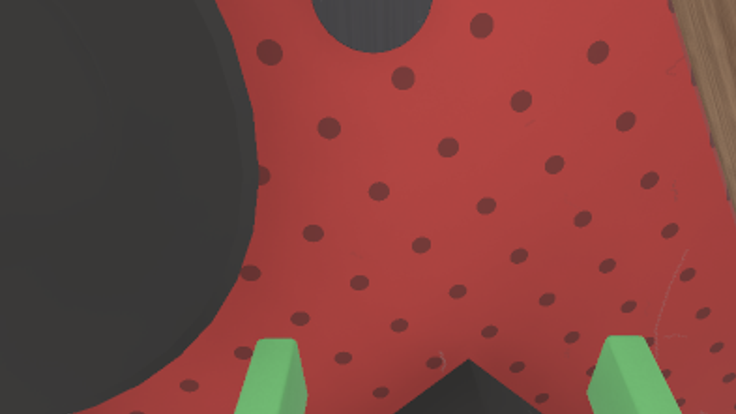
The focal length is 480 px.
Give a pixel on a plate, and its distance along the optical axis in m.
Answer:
[15, 145], 0.109 m

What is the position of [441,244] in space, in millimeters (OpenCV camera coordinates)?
(21, 11, 133)

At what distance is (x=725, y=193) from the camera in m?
0.129

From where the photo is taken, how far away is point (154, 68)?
0.308ft

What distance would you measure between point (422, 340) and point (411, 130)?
70 mm

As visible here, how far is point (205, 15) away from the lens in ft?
0.259

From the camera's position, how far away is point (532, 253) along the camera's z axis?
0.136 m

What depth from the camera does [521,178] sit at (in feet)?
0.405

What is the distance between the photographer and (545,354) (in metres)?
0.157

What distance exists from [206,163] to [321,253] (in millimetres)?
44

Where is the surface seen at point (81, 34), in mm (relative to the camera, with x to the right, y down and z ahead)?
(-54, -33, 98)

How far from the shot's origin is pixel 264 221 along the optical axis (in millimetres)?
126

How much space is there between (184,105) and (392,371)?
10.5cm

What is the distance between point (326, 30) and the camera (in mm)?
103
